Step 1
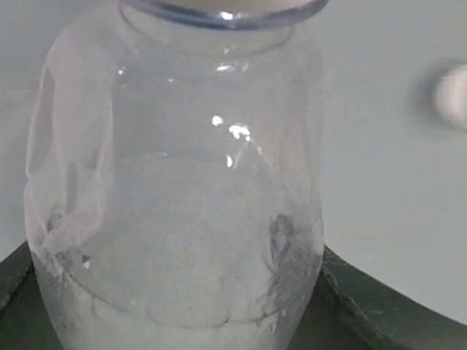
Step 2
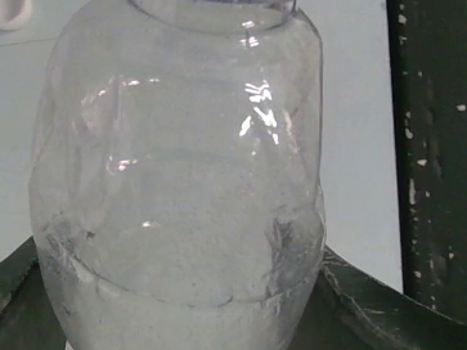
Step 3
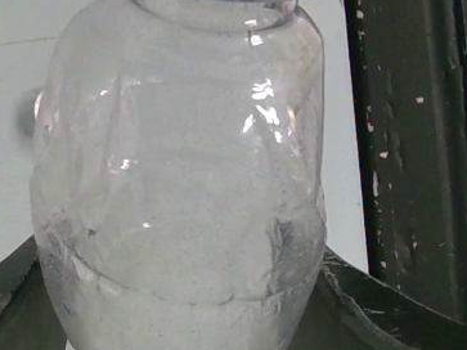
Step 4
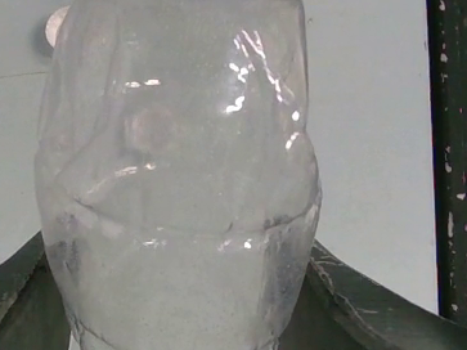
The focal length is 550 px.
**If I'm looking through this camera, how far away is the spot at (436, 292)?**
approx. 328mm

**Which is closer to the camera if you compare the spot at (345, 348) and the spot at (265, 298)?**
the spot at (345, 348)

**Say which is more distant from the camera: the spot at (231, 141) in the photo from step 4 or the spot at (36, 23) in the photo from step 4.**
the spot at (36, 23) in the photo from step 4

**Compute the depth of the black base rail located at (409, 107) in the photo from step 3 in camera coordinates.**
approx. 331mm

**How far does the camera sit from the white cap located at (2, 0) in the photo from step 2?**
approx. 318mm

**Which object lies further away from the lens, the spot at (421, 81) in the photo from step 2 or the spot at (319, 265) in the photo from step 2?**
the spot at (421, 81) in the photo from step 2

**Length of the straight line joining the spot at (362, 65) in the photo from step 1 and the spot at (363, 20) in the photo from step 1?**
approx. 26mm

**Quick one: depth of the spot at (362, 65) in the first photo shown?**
approx. 306mm

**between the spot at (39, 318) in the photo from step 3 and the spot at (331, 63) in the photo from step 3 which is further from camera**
the spot at (331, 63) in the photo from step 3

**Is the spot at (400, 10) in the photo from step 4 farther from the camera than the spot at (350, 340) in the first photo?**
yes

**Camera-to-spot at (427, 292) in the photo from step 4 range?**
approx. 329mm

